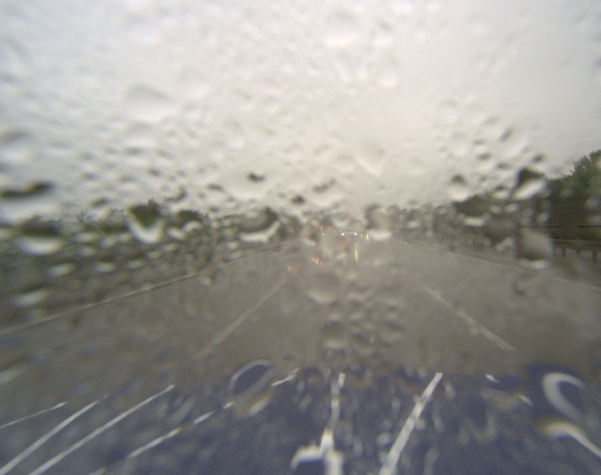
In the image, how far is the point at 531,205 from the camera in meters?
41.1

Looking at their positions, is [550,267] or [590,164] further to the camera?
[590,164]

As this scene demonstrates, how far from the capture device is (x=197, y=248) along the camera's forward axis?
65.5 ft

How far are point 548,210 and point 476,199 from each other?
933 inches

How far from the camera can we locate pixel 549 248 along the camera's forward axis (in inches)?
167

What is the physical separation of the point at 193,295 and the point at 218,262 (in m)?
8.78

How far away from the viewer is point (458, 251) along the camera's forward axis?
10710 mm

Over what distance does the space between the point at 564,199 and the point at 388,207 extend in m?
46.8

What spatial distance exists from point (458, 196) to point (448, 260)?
74196mm

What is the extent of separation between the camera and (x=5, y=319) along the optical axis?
7.18 meters

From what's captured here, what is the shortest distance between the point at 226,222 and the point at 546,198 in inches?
1818

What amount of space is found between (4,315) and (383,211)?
9085 millimetres

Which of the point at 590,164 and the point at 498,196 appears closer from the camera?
the point at 590,164

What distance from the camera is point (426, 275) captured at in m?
8.81

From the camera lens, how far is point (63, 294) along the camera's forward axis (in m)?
9.80

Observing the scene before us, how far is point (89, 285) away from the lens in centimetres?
1117

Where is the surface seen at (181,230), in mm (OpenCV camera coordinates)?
(-11652, -756, 30969)

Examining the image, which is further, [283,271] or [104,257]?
[104,257]

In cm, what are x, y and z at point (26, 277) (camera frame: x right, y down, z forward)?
(-817, 120, 1012)

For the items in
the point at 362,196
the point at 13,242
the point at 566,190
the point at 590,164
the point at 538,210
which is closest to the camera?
the point at 362,196

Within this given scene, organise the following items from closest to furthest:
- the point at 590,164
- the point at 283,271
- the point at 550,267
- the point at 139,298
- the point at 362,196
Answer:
the point at 362,196 < the point at 550,267 < the point at 139,298 < the point at 283,271 < the point at 590,164

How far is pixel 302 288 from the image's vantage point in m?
7.95

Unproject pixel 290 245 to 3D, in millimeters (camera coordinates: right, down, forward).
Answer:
(-737, 802, 29865)
